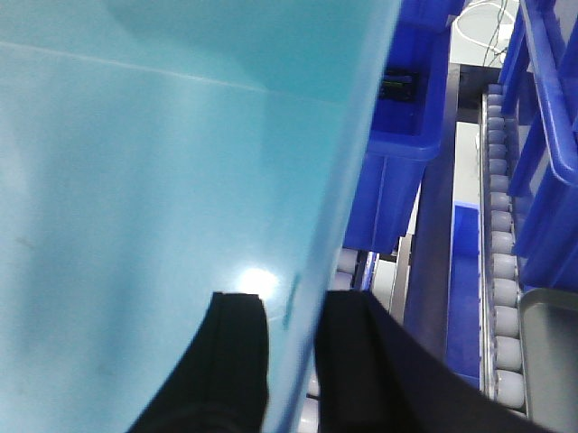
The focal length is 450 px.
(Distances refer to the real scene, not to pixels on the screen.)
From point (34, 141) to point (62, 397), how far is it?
4.82 inches

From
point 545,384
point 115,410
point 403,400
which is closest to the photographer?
point 403,400

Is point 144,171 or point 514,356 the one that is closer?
point 144,171

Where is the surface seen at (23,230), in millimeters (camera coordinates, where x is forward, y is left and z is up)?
(210, 124, -14)

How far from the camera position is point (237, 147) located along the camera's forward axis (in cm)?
22.5

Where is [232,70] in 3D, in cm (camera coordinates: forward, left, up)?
(23.9, 3.0, 7.0)

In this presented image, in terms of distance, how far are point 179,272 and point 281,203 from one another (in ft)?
0.200

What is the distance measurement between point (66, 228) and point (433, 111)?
33.8 cm

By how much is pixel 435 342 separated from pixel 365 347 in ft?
1.229

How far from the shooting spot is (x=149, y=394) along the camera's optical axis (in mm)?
210

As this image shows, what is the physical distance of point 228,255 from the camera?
0.212 meters

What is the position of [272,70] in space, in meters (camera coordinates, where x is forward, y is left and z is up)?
(0.242, 0.009, 0.071)

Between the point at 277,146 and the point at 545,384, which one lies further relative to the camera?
the point at 545,384

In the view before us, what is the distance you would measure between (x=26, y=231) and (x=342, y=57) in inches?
7.06

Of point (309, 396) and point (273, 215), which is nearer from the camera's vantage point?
point (273, 215)

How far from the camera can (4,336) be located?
0.685 ft

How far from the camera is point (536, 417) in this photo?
379 millimetres

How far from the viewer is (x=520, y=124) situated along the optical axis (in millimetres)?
644

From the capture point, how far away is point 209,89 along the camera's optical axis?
9.24 inches

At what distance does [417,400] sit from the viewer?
70 mm

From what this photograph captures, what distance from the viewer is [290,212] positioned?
228 millimetres

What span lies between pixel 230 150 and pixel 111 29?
0.294 feet

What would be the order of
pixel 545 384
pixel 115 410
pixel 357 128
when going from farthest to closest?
pixel 545 384
pixel 115 410
pixel 357 128
